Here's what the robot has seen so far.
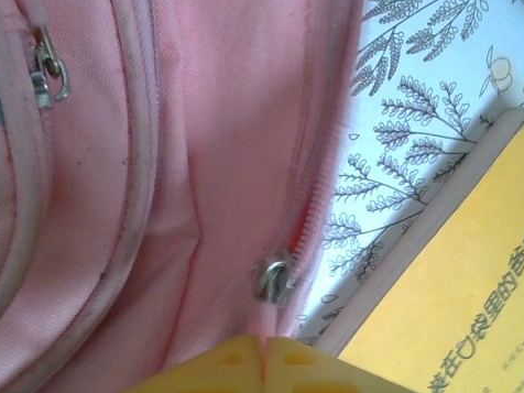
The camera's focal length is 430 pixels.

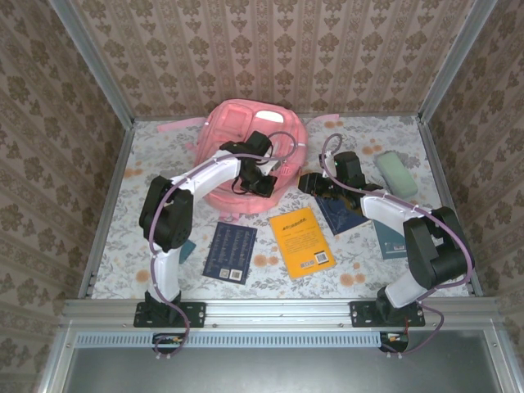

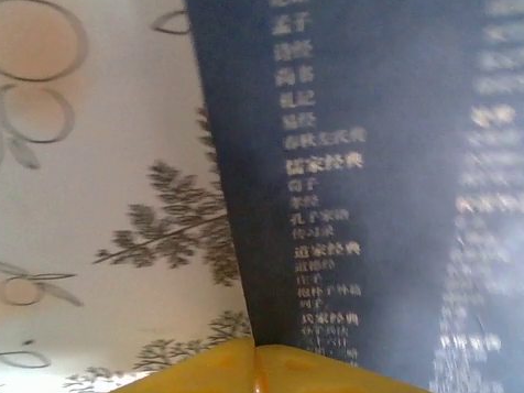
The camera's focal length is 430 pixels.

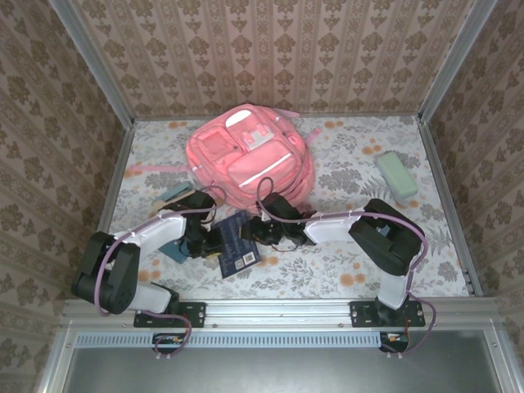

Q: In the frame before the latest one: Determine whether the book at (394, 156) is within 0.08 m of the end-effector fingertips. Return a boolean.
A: True
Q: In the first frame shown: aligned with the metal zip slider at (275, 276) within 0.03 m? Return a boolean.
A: True
